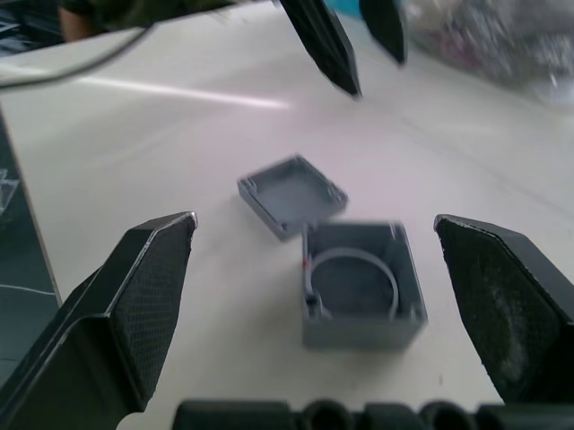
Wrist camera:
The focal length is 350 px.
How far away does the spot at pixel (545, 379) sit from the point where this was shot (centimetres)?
Roughly 6.2 centimetres
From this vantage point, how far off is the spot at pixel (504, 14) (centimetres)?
Roughly 42.4 centimetres
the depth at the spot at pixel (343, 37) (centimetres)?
Roughly 18.9 centimetres
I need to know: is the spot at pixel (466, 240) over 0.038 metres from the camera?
Yes
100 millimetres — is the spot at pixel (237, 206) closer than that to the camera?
No
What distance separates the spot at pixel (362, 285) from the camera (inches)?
Roughly 9.1 inches
